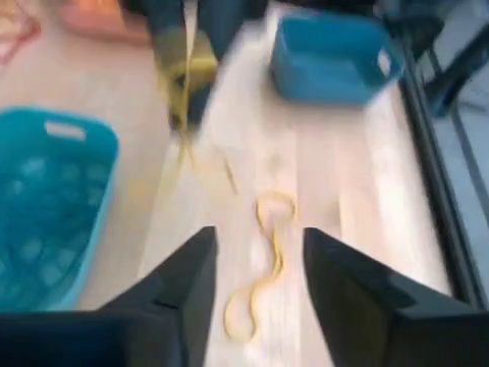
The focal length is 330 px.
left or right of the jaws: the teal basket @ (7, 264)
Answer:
left
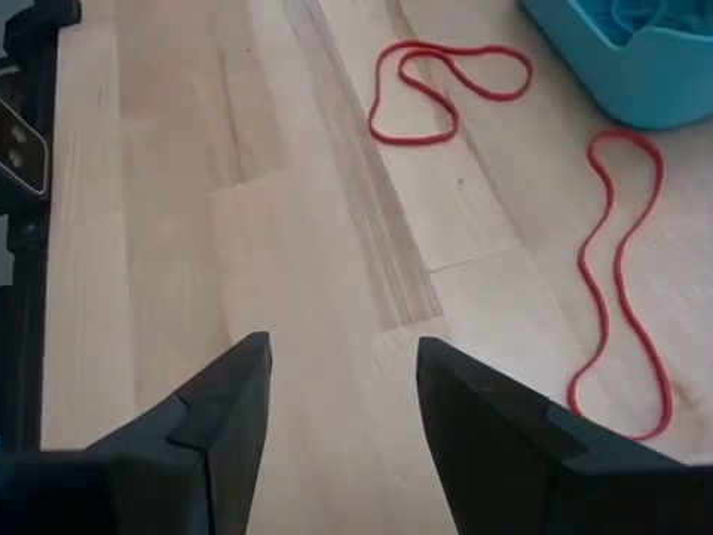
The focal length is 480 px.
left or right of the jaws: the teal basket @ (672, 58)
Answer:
right
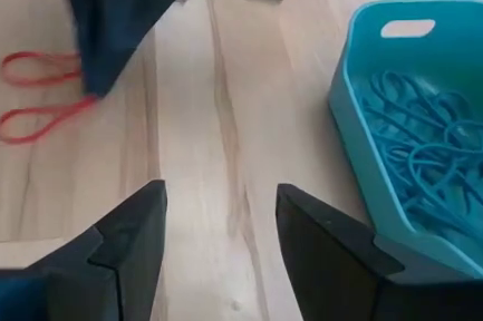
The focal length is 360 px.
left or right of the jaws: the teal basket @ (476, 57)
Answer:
right
